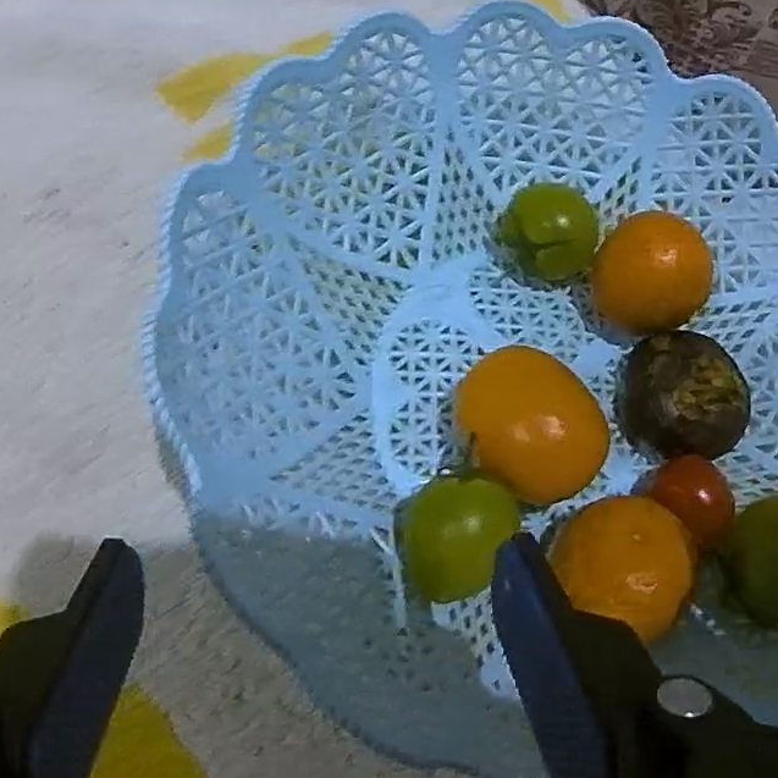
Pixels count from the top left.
Operator: Compared with the orange fruit @ (531,420), which side is the light blue lattice basket @ (335,283) on in the image, left or right?
Robot: left
Operator: In terms of the image's left and right, which way does the small red tomato @ (688,487) go to reach the light blue lattice basket @ (335,283)?
Robot: left
Operator: Along the camera's axes, how far is it from the orange fruit @ (531,420) to the green fruit @ (457,520) in each of left/right, up/down and forward/back? I need it in inches.
Robot: left by 0.7, then down by 0.9, then back by 0.2
Operator: Which way, up or down in the image, would the orange fruit @ (531,420) have to slide to end up at the light blue lattice basket @ (335,283)?
Robot: up
Operator: In the camera image, is the light blue lattice basket @ (335,283) up or down from the small red tomato @ (688,487)?
Robot: up
Operator: Does the width of the orange fruit @ (531,420) exceed 0.7 in?
Robot: Yes
